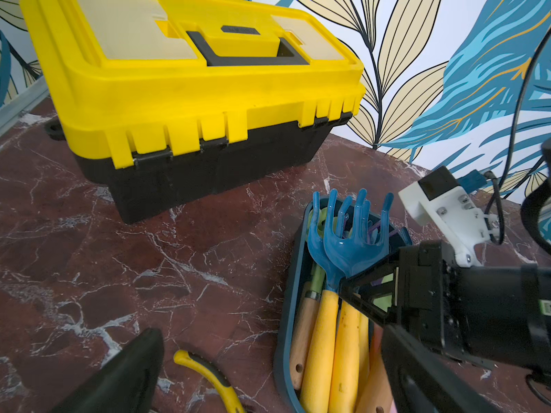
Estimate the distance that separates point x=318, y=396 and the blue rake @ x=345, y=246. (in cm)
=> That's roughly 13.7 cm.
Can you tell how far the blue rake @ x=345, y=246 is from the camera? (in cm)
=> 26.7 cm or so.
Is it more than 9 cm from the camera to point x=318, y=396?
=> yes
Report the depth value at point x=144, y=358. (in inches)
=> Estimated at 3.2 in.
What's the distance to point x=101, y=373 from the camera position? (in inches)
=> Looks like 2.6 in.
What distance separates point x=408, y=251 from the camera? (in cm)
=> Depth: 17.8 cm.
